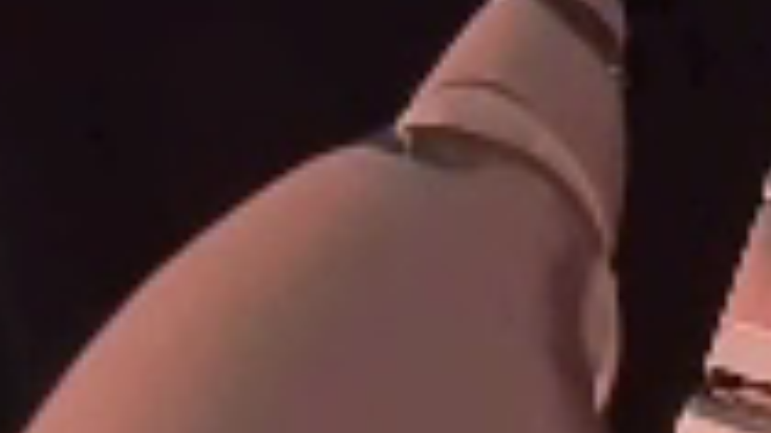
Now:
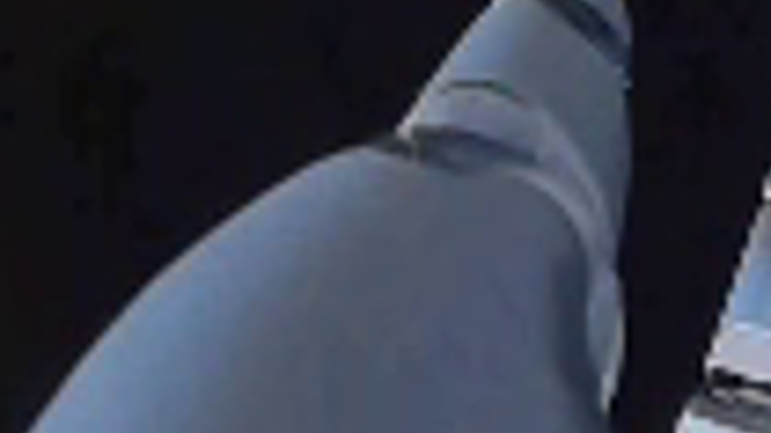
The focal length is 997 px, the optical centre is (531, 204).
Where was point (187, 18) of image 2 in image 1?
[211, 28]
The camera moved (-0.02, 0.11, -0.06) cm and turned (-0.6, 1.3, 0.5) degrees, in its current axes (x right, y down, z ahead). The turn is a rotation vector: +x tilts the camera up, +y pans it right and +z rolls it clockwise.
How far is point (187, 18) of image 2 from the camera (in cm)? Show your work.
Match in image 1: (211, 28)
Lens distortion: too large to triangulate
Depth ≈ 70.4 cm
